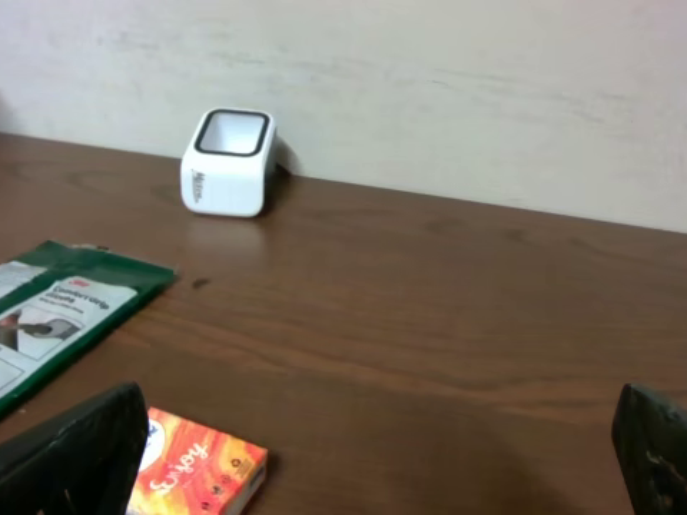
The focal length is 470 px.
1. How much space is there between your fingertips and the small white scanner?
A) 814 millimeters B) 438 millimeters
B
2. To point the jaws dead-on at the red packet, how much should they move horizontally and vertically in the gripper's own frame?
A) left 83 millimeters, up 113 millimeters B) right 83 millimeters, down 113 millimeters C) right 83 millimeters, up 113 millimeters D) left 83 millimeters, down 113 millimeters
D
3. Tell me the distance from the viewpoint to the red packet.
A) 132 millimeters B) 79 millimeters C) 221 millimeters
C
